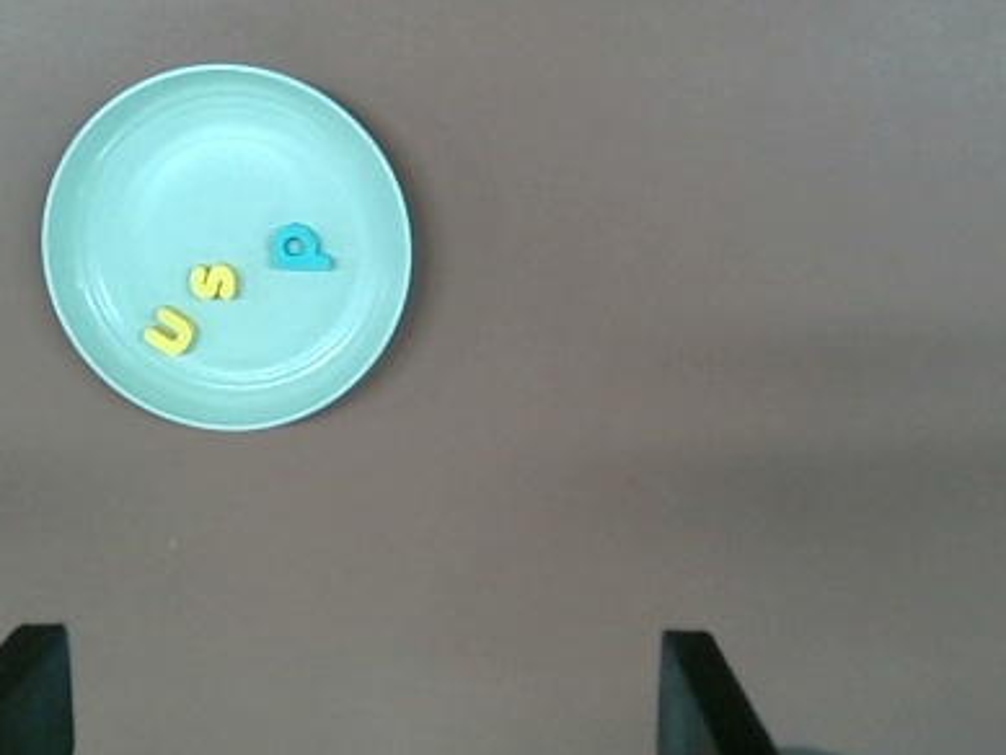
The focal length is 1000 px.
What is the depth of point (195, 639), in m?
0.606
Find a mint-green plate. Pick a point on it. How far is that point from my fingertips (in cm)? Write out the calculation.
Where the fingertips would meet: pixel (375, 652), depth ≈ 16.4 cm
Mint-green plate: pixel (213, 156), depth ≈ 54.9 cm
Forward = object depth - fingertip depth = 54.9 - 16.4 = 38.5 cm
Right of the fingertips ≈ -11.4 cm
Down from the fingertips ≈ -13.2 cm
Straight-line distance = √(forward² + right² + down²) = √(38.5² + (-11.4)² + (-13.2)²) = 42.3 cm
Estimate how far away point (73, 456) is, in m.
0.586
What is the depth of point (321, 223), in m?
0.555
